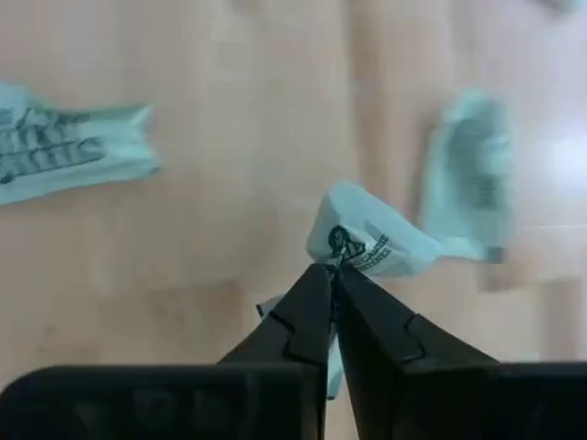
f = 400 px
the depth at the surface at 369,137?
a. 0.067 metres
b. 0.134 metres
b
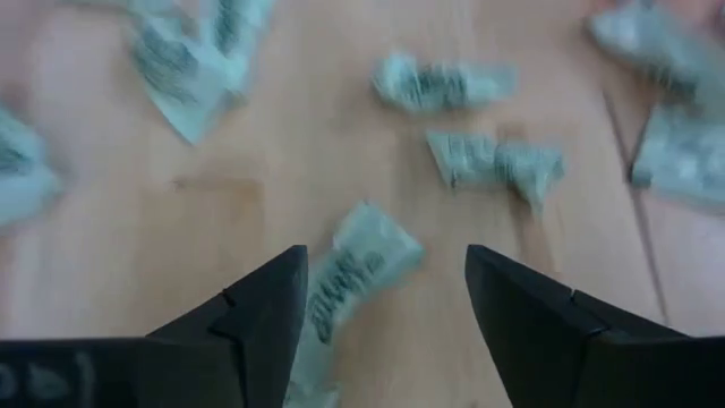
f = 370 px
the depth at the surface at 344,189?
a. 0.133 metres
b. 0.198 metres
a
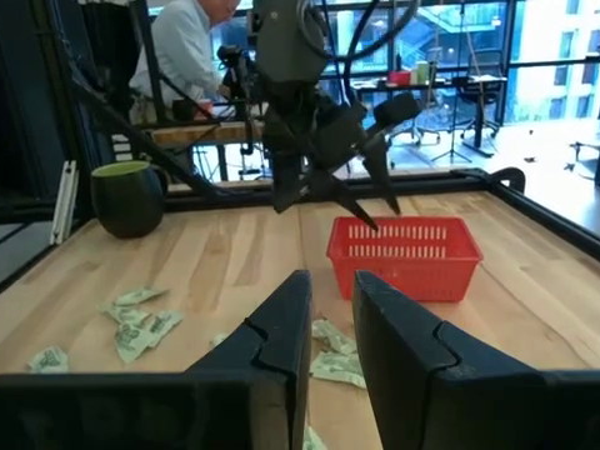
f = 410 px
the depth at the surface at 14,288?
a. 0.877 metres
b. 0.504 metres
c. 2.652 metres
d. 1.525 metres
b
